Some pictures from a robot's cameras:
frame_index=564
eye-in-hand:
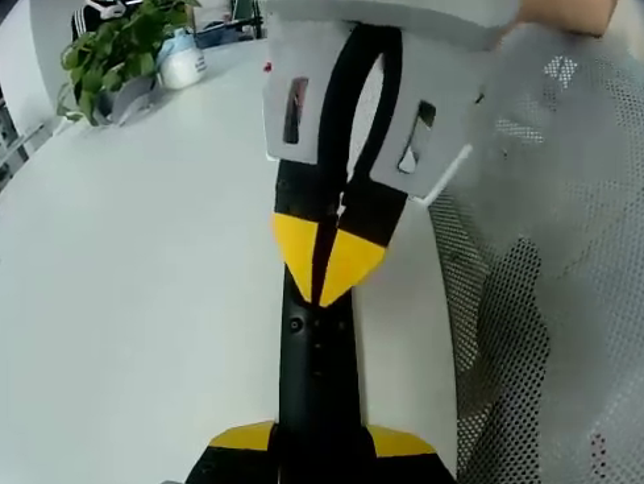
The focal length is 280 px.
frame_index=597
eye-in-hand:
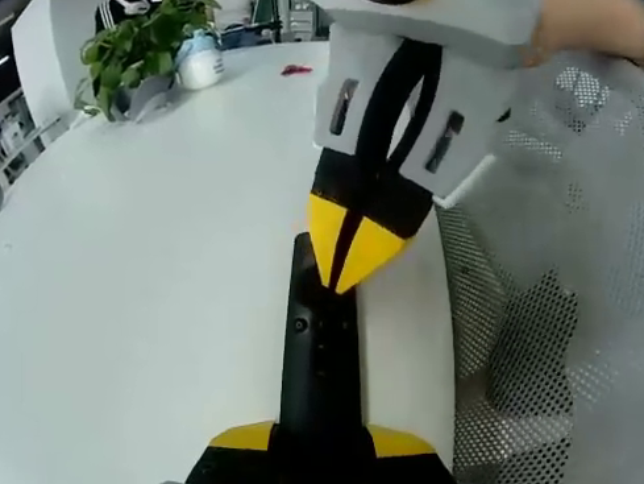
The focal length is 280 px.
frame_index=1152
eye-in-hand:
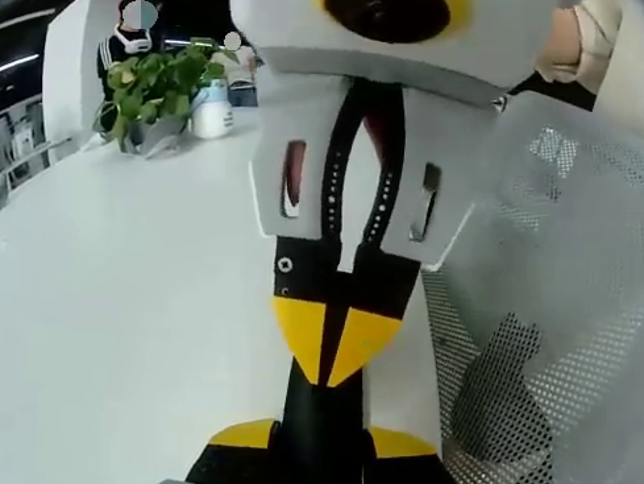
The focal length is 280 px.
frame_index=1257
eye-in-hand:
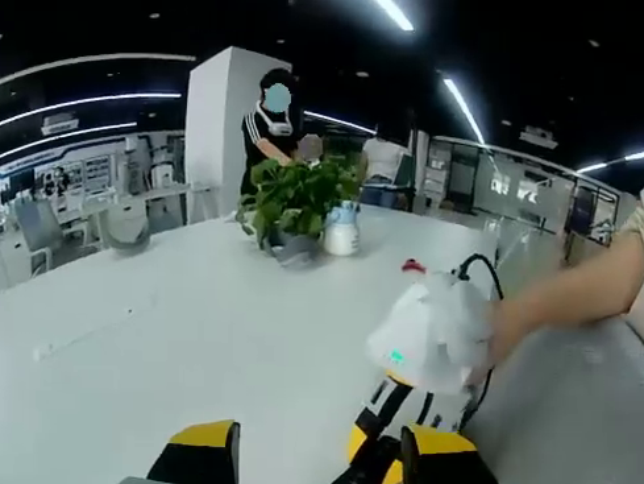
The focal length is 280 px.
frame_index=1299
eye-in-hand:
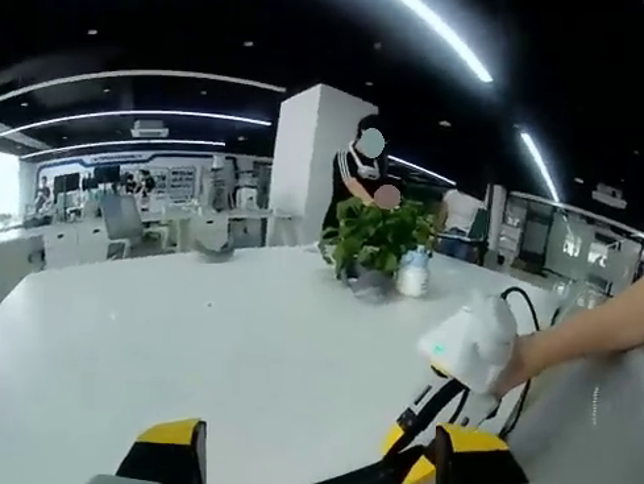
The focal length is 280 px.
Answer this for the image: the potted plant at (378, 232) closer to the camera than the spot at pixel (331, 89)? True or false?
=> True
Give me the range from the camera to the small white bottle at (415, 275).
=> 0.793 m
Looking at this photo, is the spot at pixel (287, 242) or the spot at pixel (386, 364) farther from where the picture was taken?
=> The spot at pixel (287, 242)
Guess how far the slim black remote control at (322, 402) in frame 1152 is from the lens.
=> 0.105 m
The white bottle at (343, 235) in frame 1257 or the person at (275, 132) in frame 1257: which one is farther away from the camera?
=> The person
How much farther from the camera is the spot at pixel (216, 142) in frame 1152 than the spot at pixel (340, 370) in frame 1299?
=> 0.178 m
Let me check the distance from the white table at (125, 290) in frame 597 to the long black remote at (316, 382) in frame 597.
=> 0.156 m
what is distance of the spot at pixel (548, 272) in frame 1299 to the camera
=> 4.101 m
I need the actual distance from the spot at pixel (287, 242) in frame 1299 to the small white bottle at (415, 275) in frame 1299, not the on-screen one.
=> 2.744 m
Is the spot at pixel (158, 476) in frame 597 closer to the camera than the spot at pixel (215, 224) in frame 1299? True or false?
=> True
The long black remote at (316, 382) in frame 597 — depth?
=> 0.115 m
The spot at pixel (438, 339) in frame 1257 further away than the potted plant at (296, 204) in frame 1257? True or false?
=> False
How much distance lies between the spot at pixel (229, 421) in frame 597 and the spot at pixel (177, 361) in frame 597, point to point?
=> 0.048 m
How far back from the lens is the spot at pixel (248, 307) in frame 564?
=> 0.154 m
